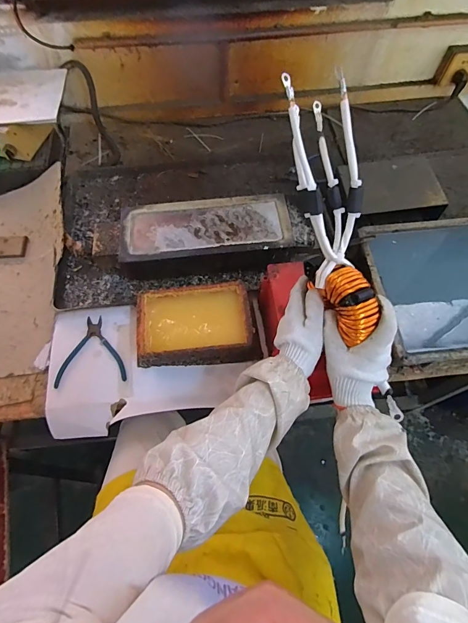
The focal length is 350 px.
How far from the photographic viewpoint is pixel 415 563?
13.64 inches

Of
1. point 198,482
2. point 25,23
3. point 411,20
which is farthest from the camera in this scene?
point 411,20

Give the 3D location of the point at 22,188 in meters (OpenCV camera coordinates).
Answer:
(-0.518, -0.302, 0.849)

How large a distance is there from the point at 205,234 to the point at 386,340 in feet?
1.31

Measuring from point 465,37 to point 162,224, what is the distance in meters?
0.95

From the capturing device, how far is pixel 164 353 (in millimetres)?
602

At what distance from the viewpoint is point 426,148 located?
95.8cm

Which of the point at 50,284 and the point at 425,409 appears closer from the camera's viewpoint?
the point at 50,284

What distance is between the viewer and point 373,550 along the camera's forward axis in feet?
1.22

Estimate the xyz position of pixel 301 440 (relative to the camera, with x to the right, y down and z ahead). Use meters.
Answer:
(0.230, 0.441, 1.224)

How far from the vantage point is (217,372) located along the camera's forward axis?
0.67m

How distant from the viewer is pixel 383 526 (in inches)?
15.28

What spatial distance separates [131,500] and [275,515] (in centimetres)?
34.3

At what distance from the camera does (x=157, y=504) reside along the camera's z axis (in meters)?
0.33

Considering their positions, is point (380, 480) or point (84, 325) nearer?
point (380, 480)

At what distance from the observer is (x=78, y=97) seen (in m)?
0.96

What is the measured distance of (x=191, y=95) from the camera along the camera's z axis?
0.96m

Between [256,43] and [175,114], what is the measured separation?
275 mm

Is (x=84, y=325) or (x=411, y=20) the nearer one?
(x=84, y=325)

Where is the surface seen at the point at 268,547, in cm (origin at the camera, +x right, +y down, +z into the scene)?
(4.9, 33.8, 51.6)

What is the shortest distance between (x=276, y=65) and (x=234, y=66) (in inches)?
4.37

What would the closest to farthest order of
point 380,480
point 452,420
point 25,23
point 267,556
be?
point 380,480
point 267,556
point 25,23
point 452,420

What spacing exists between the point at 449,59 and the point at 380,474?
110.9 cm
